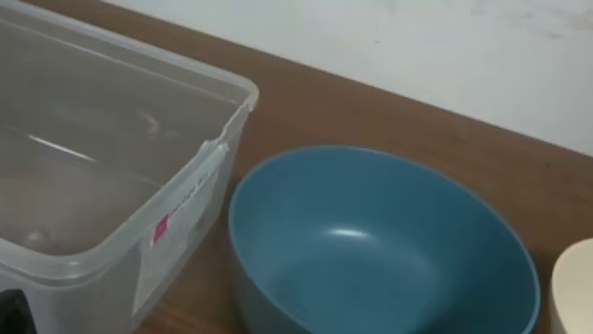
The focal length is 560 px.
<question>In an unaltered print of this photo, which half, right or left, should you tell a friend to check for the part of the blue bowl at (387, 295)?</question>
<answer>Right</answer>
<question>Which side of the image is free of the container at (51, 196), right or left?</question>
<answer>Right</answer>
